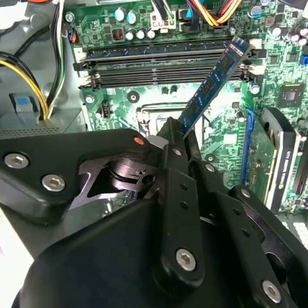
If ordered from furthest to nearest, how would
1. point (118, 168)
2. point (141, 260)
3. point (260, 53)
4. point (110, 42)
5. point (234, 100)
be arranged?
point (234, 100) > point (110, 42) > point (260, 53) > point (118, 168) > point (141, 260)

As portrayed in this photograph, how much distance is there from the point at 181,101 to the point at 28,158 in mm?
187

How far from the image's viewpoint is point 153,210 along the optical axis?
87mm

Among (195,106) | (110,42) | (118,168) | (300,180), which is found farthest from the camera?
(300,180)

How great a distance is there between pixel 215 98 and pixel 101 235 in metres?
0.201

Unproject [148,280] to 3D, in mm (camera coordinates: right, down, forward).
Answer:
(-1, 31, 63)

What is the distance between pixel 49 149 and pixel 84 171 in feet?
0.051

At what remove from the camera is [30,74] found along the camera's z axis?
209 millimetres

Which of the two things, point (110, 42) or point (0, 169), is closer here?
point (0, 169)

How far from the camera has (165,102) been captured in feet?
0.810

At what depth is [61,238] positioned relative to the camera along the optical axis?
0.072 meters

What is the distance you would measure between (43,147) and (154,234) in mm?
45

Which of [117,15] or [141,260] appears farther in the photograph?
[117,15]

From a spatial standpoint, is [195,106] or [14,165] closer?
[14,165]

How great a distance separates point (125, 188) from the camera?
11.6 centimetres

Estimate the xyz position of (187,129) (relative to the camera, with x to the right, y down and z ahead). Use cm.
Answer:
(2.0, -1.5, 15.4)

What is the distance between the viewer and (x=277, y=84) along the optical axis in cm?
22.7

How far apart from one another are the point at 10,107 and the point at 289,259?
11.41 inches

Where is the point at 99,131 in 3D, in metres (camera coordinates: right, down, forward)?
(-0.023, -0.009, 0.107)

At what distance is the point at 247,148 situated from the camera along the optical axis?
0.256m

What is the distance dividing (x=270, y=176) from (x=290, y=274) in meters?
0.122

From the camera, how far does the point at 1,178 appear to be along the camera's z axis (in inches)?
2.66

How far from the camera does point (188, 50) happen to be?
0.203 metres
